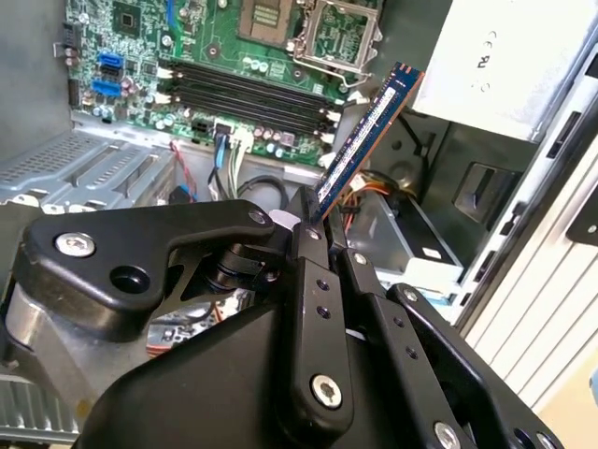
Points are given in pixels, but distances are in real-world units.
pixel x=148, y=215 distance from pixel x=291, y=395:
5.4 centimeters
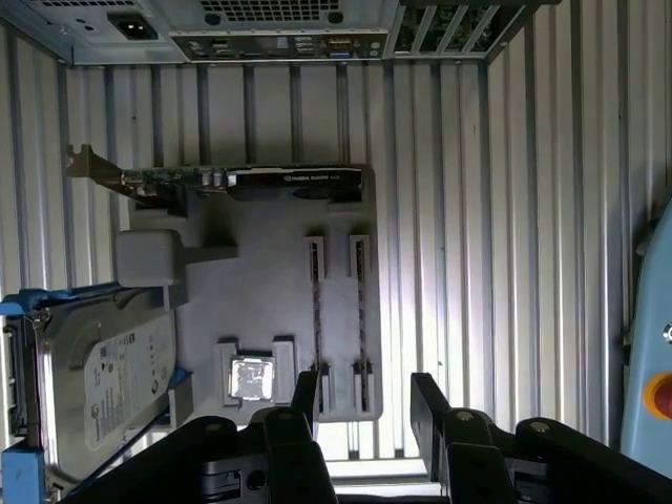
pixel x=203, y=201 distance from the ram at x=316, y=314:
13.2 centimeters
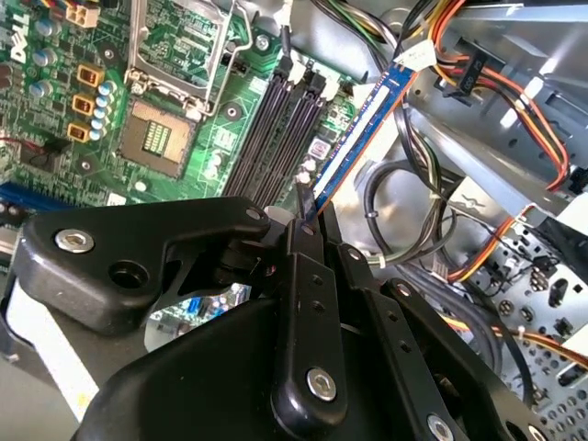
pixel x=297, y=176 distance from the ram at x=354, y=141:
10.3 centimeters
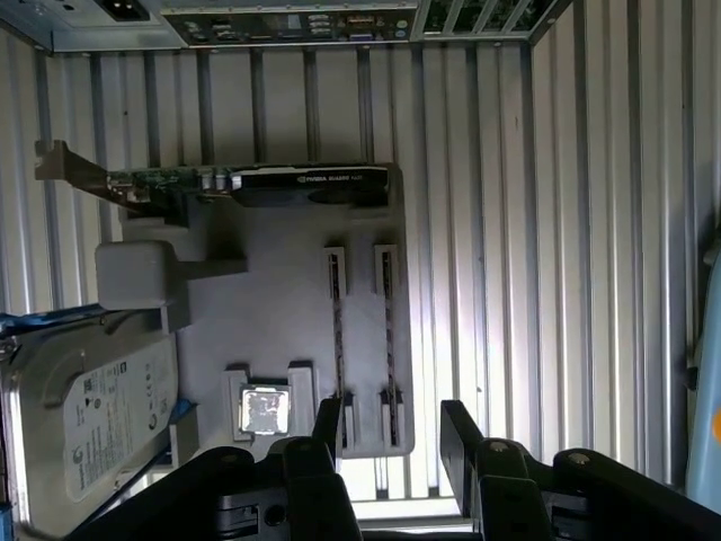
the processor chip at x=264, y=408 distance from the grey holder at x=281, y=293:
8.3 centimeters
